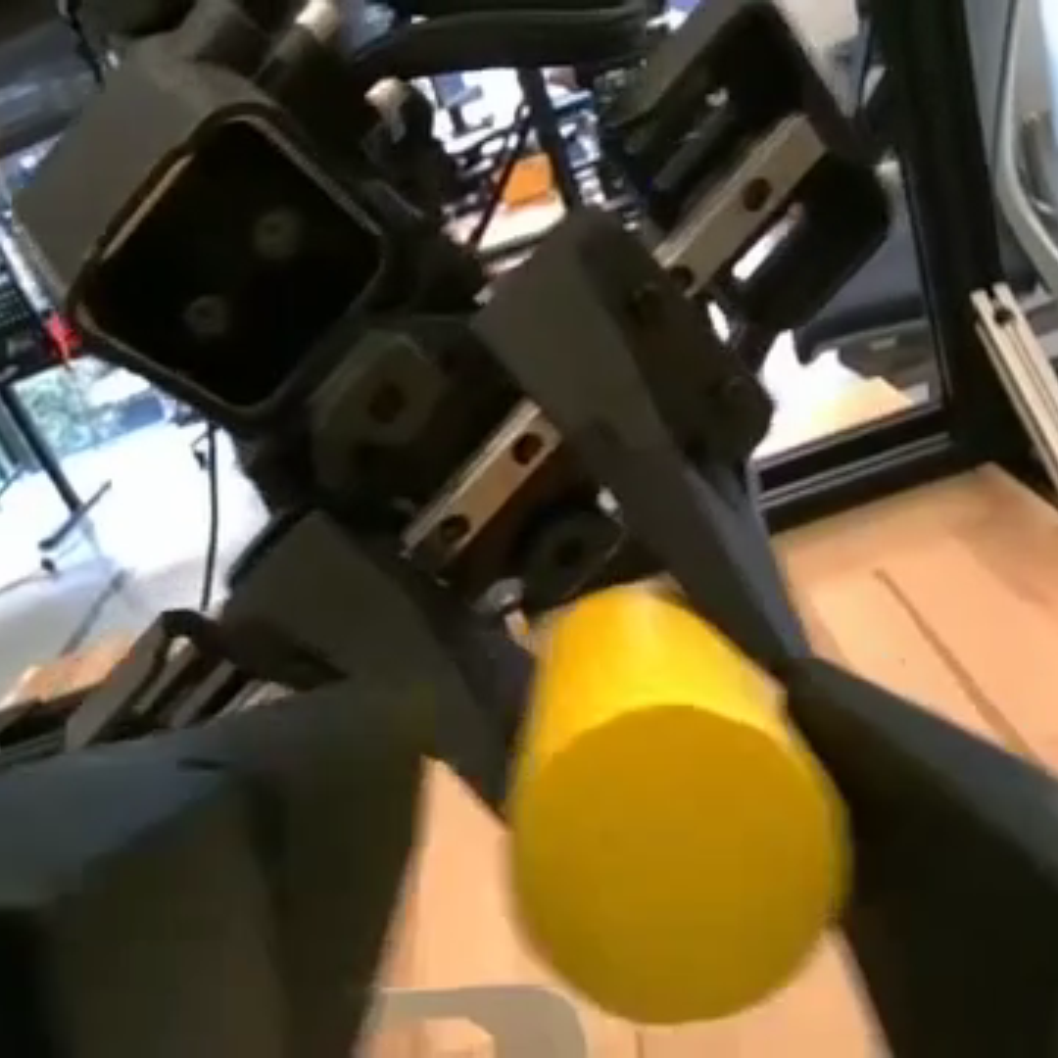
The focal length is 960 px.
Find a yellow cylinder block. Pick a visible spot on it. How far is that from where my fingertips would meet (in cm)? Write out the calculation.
Where the fingertips would meet: pixel (603, 704), depth ~ 11.0 cm
Yellow cylinder block: pixel (671, 809), depth ~ 7.7 cm
Forward = object depth - fingertip depth = 7.7 - 11.0 = -3.3 cm
Right of the fingertips ~ 0.3 cm
Down from the fingertips ~ 0.3 cm
Total distance = sqrt(forward**2 + right**2 + down**2) = sqrt((-3.3)**2 + 0.3**2 + 0.3**2) = 3.3 cm
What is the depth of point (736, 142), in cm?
16.9
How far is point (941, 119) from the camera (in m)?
0.498
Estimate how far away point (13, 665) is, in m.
3.146
